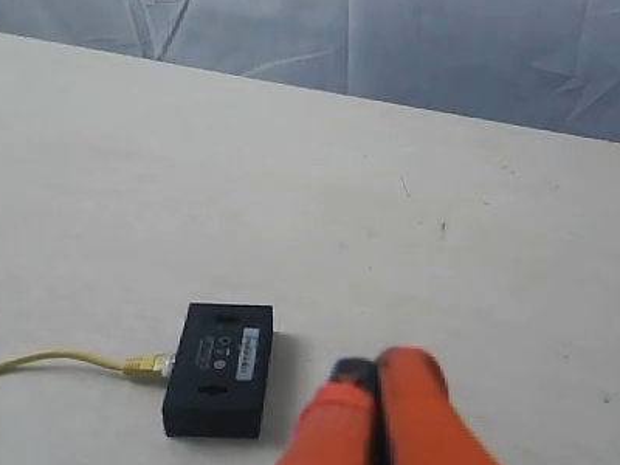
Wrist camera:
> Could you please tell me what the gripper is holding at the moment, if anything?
Nothing
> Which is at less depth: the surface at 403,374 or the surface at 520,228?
surface at 403,374
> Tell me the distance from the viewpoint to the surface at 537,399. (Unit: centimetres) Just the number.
47.4
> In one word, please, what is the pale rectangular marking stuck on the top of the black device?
Label
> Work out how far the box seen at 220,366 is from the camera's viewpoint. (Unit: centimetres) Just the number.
45.8
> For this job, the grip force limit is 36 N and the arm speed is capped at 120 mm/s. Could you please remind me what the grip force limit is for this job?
36 N
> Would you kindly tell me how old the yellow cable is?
Can't tell from the photo
